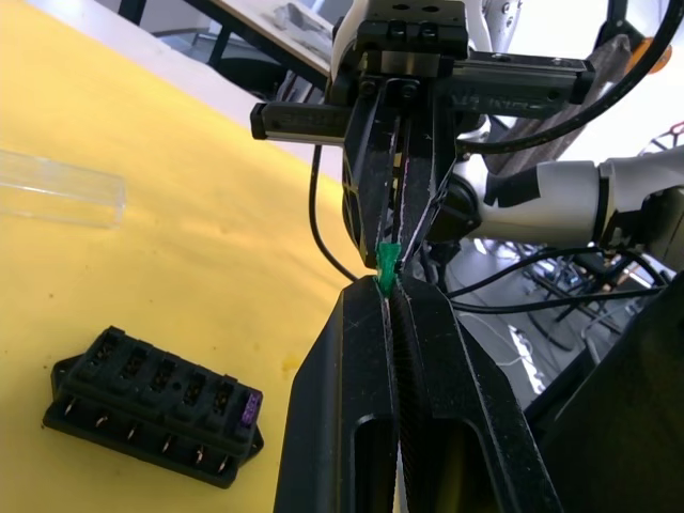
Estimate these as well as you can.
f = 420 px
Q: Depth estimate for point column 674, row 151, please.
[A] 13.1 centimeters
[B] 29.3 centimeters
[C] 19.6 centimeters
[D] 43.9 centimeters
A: B
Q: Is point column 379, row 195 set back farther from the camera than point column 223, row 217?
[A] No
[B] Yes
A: A
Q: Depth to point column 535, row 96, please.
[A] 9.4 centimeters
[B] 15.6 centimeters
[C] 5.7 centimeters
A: B
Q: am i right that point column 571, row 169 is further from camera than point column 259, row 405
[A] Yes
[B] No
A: A
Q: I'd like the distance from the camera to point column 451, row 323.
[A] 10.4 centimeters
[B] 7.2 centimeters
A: B
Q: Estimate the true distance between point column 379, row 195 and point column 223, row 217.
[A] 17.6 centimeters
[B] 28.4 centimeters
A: B
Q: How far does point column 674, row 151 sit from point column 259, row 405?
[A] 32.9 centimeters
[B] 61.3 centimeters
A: A
